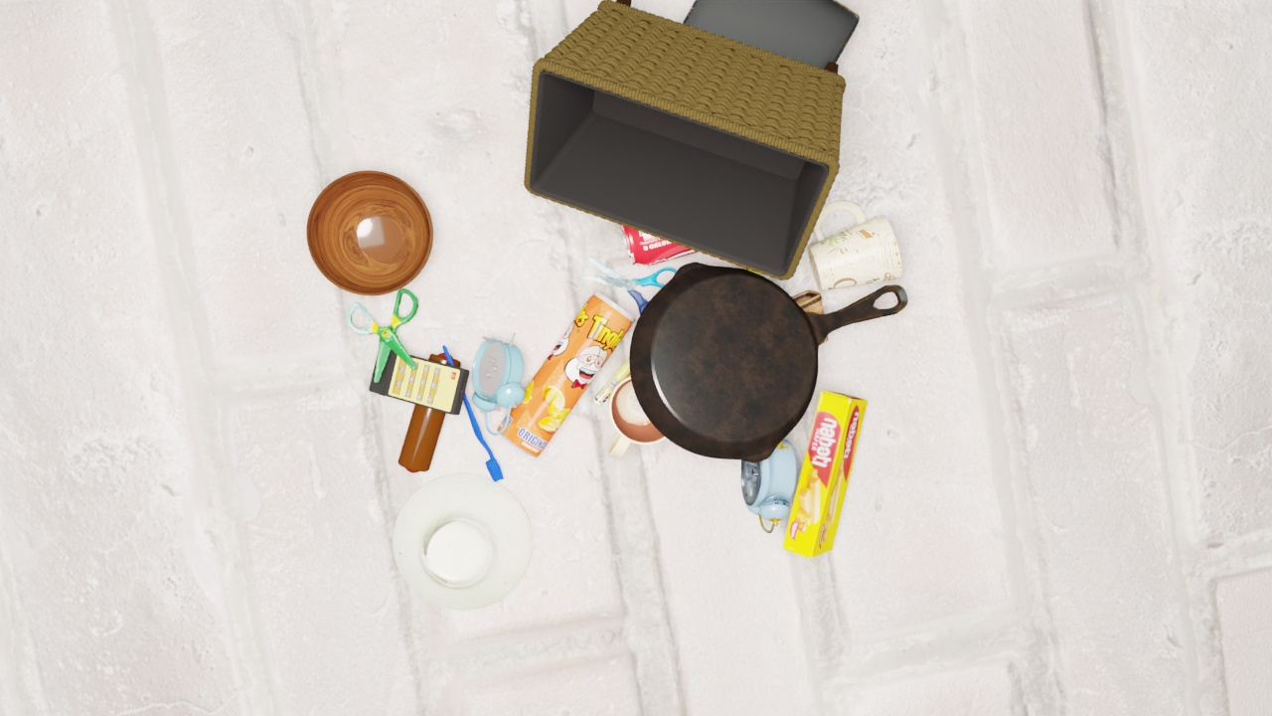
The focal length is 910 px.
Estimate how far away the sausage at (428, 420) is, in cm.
113.4
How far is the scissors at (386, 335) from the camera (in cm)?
112.0
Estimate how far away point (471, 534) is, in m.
1.104
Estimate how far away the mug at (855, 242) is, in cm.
113.9
